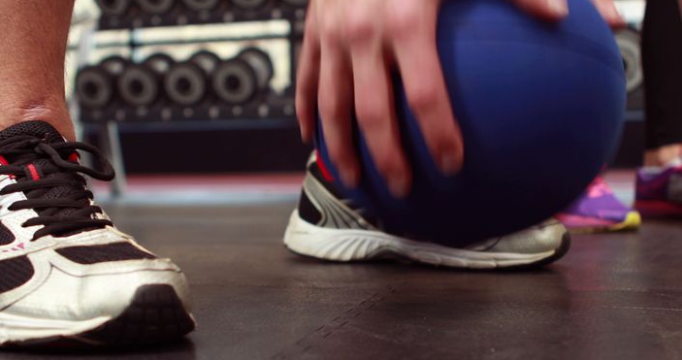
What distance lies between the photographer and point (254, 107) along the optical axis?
3540 mm

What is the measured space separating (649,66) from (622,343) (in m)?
1.42

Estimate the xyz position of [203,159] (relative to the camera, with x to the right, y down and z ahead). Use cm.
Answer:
(-99, -15, 589)

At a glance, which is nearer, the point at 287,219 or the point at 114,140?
the point at 287,219

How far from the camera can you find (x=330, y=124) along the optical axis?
522 millimetres

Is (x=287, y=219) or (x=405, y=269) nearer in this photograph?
(x=405, y=269)

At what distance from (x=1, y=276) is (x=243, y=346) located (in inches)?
8.0

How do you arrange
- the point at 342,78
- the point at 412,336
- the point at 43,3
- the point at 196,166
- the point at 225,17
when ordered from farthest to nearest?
the point at 196,166
the point at 225,17
the point at 43,3
the point at 412,336
the point at 342,78

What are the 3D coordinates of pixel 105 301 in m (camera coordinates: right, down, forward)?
(-0.17, 0.09, 0.60)

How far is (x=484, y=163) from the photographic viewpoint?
22.4 inches

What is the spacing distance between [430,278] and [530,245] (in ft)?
0.46

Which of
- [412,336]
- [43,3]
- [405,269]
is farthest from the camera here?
[405,269]

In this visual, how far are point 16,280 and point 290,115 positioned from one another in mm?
2859

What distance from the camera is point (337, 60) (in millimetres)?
487

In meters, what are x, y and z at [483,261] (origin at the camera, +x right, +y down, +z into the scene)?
(0.18, 0.10, 1.01)

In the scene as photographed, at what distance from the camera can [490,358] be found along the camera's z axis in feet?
1.83

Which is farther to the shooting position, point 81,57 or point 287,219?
point 81,57

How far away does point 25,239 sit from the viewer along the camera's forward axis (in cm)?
67

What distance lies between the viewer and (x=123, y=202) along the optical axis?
3188mm

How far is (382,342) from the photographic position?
62cm

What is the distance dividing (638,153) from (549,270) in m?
4.47

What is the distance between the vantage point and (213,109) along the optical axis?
3573 millimetres

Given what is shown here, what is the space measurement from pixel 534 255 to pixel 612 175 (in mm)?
4824
